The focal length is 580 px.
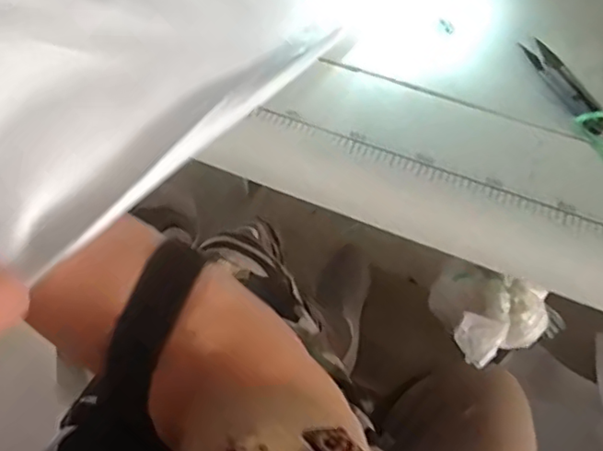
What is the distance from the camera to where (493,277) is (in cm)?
57.0

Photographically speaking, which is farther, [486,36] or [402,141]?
[486,36]

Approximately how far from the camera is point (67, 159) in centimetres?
24.6

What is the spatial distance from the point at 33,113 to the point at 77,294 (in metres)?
0.081

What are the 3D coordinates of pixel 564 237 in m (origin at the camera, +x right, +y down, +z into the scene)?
(0.172, 0.007, 0.401)

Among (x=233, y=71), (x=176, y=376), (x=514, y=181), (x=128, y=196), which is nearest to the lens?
(x=176, y=376)

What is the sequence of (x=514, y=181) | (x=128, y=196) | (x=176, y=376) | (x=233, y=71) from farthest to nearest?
(x=514, y=181), (x=233, y=71), (x=128, y=196), (x=176, y=376)

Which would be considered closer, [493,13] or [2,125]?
[2,125]

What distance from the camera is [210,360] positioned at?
0.220 meters

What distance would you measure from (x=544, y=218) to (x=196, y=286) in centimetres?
26.5

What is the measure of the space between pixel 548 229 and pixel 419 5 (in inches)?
8.37

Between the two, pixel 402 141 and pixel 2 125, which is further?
pixel 402 141

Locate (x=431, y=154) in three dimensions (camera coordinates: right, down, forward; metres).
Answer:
(0.091, -0.051, 0.421)

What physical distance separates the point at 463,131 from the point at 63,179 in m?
0.289

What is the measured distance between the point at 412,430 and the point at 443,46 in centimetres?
33.7

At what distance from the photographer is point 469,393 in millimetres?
552

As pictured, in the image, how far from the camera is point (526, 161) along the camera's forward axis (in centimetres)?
42.0

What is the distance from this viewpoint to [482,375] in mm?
558

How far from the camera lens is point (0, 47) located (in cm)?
24.8

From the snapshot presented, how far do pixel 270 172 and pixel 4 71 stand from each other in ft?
0.704

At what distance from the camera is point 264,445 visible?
7.71 inches

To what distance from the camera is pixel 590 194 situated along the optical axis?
1.361ft

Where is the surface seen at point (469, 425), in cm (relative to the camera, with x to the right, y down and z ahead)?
(14.4, 17.3, 52.3)
